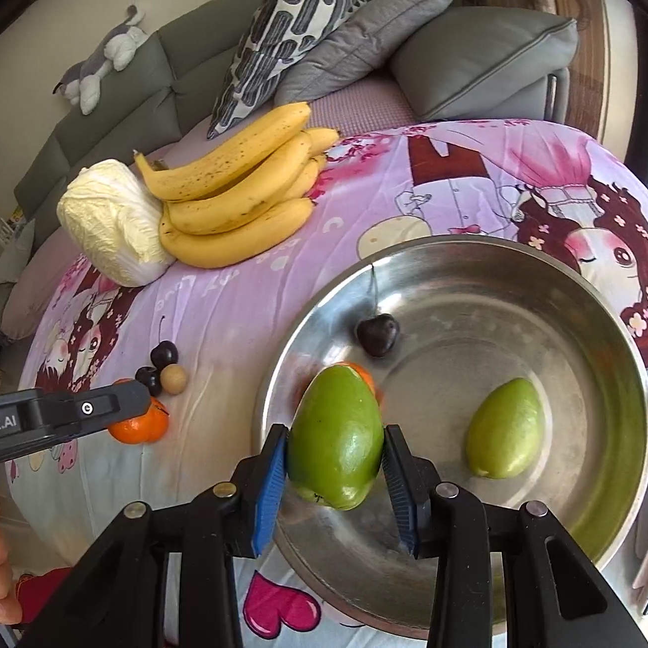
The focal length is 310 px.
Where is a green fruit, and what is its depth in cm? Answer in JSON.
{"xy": [335, 439], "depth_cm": 10.1}
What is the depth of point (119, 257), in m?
0.262
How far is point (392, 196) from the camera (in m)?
0.262
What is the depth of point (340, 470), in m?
0.097
